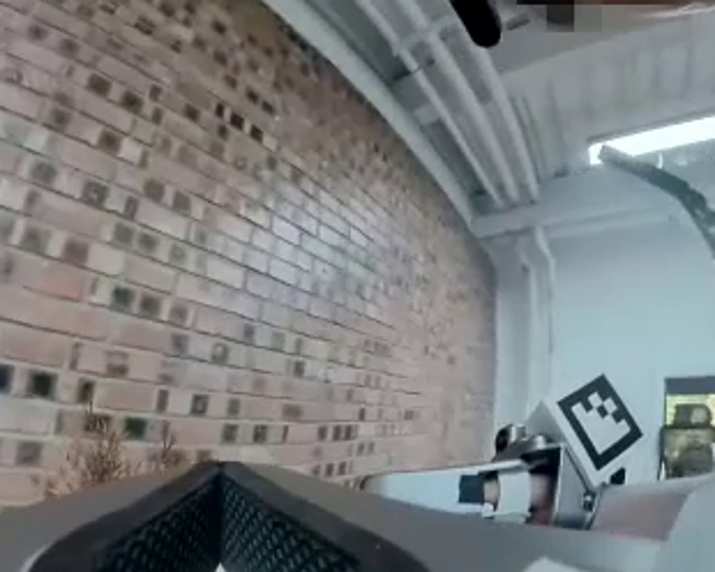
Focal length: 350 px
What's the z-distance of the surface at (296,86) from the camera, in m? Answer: That's 1.108 meters.
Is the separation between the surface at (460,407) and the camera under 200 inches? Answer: yes
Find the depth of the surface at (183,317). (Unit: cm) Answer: The camera is 64.4 centimeters from the surface at (183,317).
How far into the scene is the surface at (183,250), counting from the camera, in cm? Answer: Its depth is about 66.0 centimeters.
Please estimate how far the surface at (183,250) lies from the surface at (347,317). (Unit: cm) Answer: About 63.3 centimeters, straight-line.
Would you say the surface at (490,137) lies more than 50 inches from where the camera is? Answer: yes
